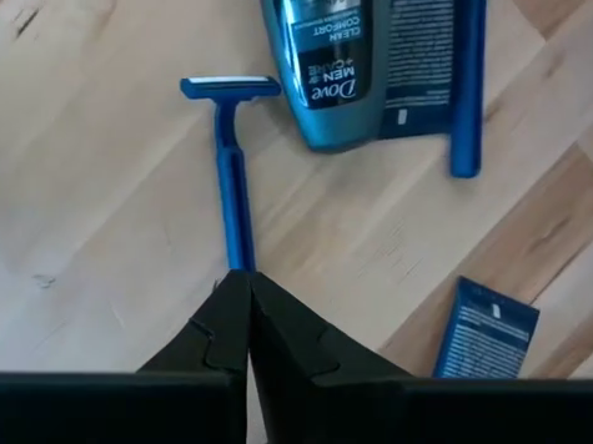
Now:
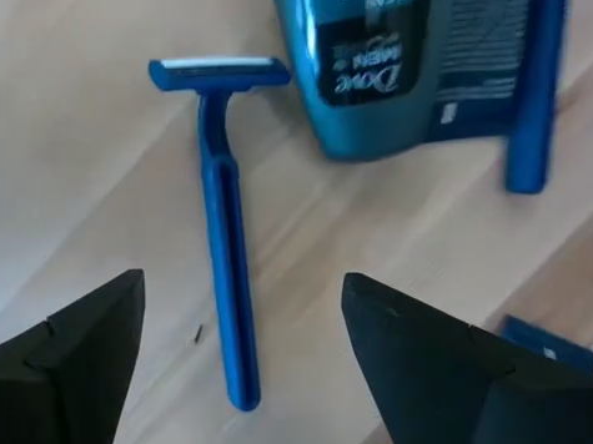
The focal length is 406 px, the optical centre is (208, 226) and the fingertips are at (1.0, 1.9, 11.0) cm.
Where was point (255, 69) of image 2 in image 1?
[255, 83]
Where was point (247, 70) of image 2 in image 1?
[250, 84]
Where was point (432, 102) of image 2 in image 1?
[383, 106]
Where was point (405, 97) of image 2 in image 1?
[361, 101]
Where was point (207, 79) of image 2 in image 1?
[222, 90]
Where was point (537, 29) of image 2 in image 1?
[462, 53]
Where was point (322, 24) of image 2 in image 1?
[301, 52]
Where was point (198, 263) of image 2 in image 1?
[212, 233]
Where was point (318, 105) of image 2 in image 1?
[301, 108]
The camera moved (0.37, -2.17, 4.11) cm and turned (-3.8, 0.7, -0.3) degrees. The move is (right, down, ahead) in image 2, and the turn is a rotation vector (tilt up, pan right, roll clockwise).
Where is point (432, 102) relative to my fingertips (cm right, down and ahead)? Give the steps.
Match in image 1: (383, 106)
Lens distortion: small
With the camera's turn undone = (383, 106) rotated by (3.8, -0.7, 0.3) degrees = (382, 78)
Shift in x = 382 - 432 = -50 px
Pixels from centre = 382 - 208 = 174 px
Depth = (focal length · move right - pixels from centre · move ahead) / shift = (406 · 0.37 - 174 · 4.11) / (-50) = (150.22 - 715.14) / (-50) = -564.92 / (-50) = 11.3 cm
Right of the camera = (x - centre x) · depth / focal length = (432 - 208) · 11.3 / 406 = 6.2 cm
Down from the camera = (y - centre y) · depth / focal length = (102 - 226) · 11.3 / 406 = -3.5 cm
From the fingertips = (right, down, depth) - fingertips = (6.2, -3.5, 11.3) - (1.0, 1.9, 11.0) = (5.2, -5.4, 0.3) cm
Between the fingers? no
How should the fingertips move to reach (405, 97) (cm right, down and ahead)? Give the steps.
Match in image 1: (361, 101)
Lens distortion: small
With the camera's turn undone = (361, 101) rotated by (3.8, -0.7, 0.3) degrees = (360, 72)
Shift in x = 360 - 405 = -45 px
Pixels from centre = 360 - 208 = 152 px
Depth = (focal length · move right - pixels from centre · move ahead) / shift = (406 · 0.37 - 152 · 4.11) / (-45) = (150.22 - 624.72) / (-45) = -474.5 / (-45) = 10.5 cm
Right of the camera = (x - centre x) · depth / focal length = (405 - 208) · 10.5 / 406 = 5.1 cm
Down from the camera = (y - centre y) · depth / focal length = (97 - 226) · 10.5 / 406 = -3.3 cm
From the fingertips = (right, down, depth) - fingertips = (5.1, -3.3, 10.5) - (1.0, 1.9, 11.0) = (4.1, -5.2, -0.5) cm
Between the fingers? no
